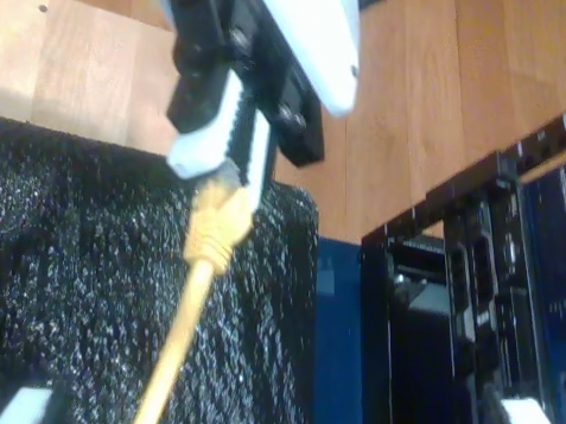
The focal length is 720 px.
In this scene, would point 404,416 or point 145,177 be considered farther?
point 404,416

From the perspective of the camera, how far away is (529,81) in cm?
237.6

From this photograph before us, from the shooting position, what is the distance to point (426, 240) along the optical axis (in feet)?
2.401

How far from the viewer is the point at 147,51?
0.760 meters

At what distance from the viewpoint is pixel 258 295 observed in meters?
0.608

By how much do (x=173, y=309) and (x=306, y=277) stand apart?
0.430 feet

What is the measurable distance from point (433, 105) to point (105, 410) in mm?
1766

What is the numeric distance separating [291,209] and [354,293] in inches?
4.93

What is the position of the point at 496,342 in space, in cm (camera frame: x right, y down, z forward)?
(15.4, 9.4, 52.2)

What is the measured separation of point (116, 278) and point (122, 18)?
0.331 meters

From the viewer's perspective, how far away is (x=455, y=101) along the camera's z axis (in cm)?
217.5

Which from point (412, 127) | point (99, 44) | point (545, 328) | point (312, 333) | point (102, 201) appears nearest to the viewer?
point (545, 328)

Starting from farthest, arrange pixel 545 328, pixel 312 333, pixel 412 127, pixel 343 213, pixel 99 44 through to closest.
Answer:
pixel 412 127, pixel 343 213, pixel 99 44, pixel 312 333, pixel 545 328

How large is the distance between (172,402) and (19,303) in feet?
0.438

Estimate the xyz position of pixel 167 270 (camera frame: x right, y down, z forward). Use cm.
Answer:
(-9.2, 4.6, 57.4)

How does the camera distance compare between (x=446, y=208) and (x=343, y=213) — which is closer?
(x=446, y=208)

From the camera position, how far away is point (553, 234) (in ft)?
1.685

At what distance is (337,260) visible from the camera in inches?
28.56

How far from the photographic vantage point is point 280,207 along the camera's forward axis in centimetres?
64.6

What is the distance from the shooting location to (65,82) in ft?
2.310

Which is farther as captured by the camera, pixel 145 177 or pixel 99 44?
pixel 99 44

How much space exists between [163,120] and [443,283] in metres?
0.335

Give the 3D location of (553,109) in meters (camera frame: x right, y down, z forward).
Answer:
(0.883, -0.333, 2.383)
